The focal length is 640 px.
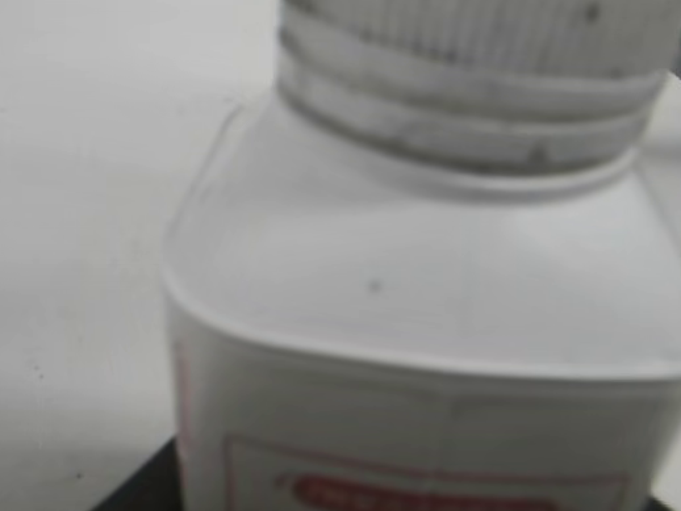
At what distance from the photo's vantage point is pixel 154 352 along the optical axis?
0.549 ft

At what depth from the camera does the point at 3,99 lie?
0.944 feet

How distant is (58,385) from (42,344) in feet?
0.052

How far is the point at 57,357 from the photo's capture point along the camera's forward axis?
0.162 meters

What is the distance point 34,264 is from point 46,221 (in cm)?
2.5

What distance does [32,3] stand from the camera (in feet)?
1.353

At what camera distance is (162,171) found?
25.1 cm

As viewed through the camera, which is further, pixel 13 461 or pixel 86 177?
pixel 86 177

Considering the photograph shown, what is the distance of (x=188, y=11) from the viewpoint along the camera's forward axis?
0.441 meters

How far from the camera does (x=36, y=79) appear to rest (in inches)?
12.24

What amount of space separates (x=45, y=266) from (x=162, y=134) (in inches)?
4.02

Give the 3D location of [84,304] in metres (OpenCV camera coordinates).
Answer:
(-0.070, 0.013, 0.180)

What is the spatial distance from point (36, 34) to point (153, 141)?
14.9 centimetres

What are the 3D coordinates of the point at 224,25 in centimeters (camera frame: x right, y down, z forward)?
(-7.5, -14.9, 42.4)

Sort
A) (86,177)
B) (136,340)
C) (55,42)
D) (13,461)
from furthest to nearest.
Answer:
(55,42), (86,177), (136,340), (13,461)

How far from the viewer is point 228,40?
0.398m

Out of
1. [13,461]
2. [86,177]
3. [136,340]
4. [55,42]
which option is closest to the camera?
[13,461]

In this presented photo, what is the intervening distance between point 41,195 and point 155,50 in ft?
0.559

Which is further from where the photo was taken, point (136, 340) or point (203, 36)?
point (203, 36)

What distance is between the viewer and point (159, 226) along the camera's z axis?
218mm

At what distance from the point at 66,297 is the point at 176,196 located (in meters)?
0.066

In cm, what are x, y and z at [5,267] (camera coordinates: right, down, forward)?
(-9.6, 0.3, 19.0)

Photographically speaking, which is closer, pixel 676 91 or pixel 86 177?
pixel 86 177
